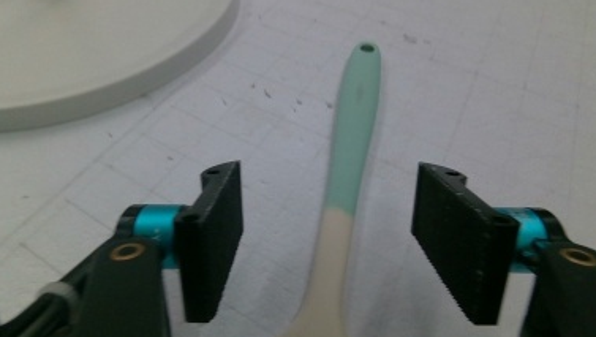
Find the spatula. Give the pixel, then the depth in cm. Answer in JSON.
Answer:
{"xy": [348, 187], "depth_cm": 13.6}

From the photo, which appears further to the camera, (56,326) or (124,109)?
(124,109)

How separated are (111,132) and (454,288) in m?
0.147

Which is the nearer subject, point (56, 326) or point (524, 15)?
point (56, 326)

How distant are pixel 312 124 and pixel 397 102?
0.150 feet

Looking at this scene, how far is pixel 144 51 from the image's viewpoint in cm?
17.0

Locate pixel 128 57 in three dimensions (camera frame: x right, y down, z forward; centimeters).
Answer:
(-8.2, -5.4, 16.6)

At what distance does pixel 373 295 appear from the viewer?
11.2 cm

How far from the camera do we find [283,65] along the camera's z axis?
0.605ft

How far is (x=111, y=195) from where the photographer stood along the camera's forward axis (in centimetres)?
13.2

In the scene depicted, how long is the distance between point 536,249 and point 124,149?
0.147 m

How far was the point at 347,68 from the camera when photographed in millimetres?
182

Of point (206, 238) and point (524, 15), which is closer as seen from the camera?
point (206, 238)

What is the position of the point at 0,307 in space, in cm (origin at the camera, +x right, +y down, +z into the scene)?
(-9.4, 4.4, 10.6)

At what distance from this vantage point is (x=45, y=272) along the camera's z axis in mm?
113

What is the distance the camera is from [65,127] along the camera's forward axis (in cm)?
15.3

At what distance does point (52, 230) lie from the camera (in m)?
0.123

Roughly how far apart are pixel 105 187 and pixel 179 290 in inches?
2.54
